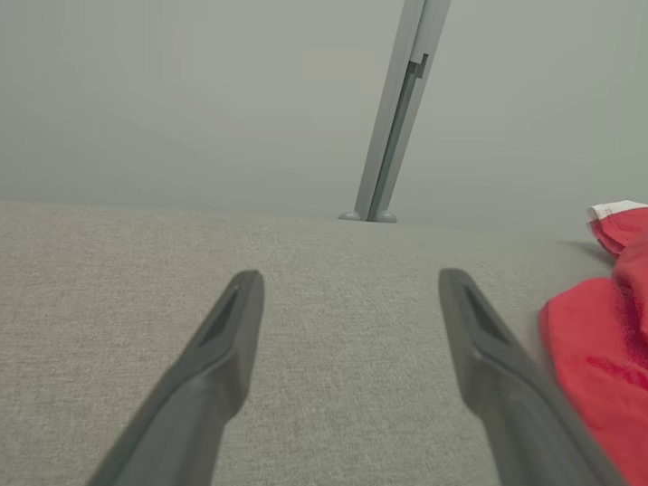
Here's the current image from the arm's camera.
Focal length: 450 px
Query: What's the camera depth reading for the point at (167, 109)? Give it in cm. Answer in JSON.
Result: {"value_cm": 59.3}
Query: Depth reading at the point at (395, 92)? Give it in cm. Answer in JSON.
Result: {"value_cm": 65.4}
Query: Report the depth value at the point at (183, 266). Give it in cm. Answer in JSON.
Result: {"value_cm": 30.9}
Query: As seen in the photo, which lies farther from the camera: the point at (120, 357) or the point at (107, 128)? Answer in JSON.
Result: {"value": "point at (107, 128)"}
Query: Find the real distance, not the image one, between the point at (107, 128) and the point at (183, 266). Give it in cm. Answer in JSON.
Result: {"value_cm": 37.2}
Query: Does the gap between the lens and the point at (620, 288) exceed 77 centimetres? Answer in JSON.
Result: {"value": false}
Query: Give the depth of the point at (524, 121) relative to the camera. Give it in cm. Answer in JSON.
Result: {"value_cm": 72.9}
